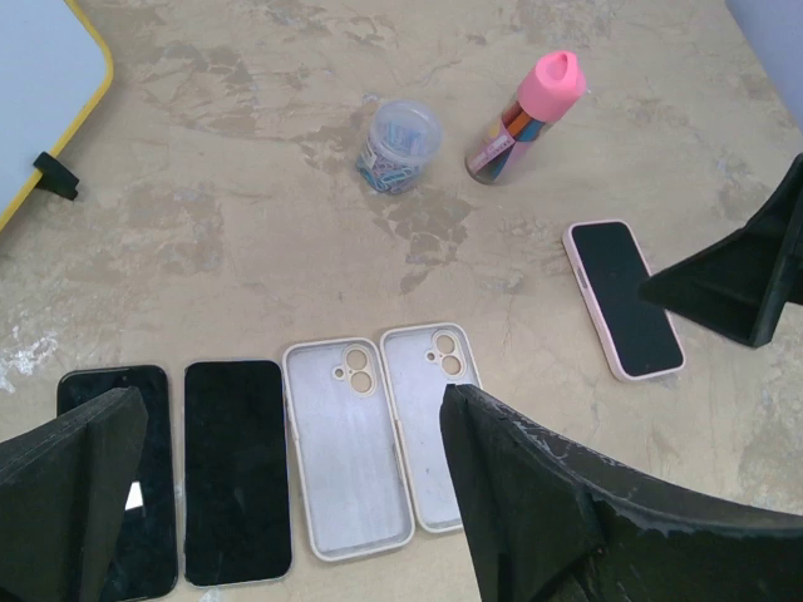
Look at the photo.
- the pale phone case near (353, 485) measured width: 3 inches
